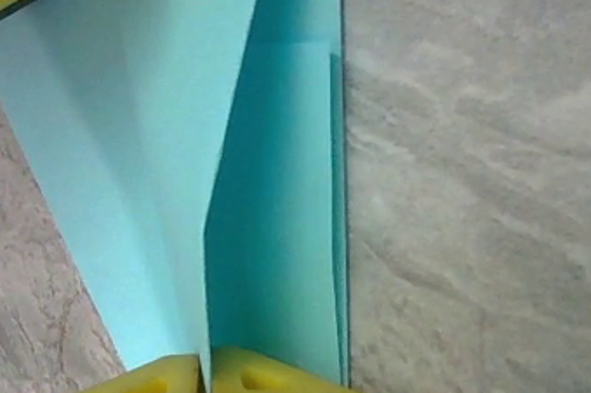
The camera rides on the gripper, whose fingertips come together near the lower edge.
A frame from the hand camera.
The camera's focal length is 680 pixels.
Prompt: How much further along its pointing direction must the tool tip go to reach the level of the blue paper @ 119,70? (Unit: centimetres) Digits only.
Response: 3.7

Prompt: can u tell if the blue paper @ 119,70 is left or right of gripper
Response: left

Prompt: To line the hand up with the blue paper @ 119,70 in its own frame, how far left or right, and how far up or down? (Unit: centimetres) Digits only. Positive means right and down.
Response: [-1.4, -3.2]

